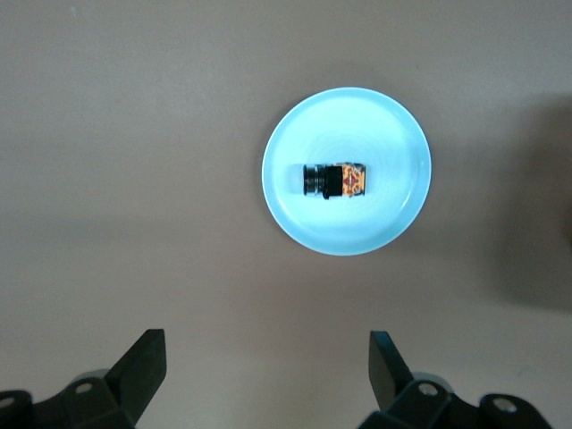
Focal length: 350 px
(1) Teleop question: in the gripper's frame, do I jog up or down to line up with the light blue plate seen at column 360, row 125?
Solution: Up
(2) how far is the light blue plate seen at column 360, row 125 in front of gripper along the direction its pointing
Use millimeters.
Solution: Around 228 millimeters
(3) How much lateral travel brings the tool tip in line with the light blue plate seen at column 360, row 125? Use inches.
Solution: Right by 3.5 inches
